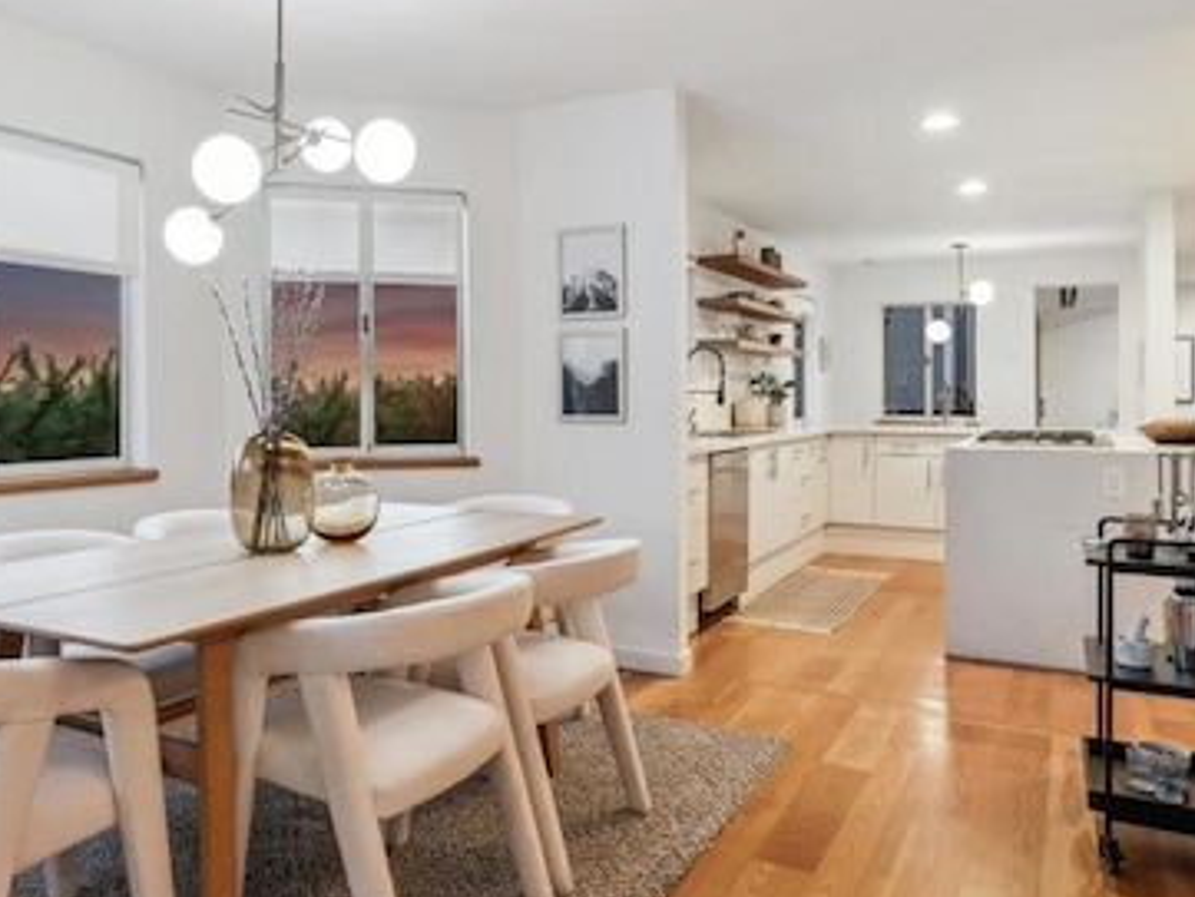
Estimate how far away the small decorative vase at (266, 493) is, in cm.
254.7
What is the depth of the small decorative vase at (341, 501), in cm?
271.9
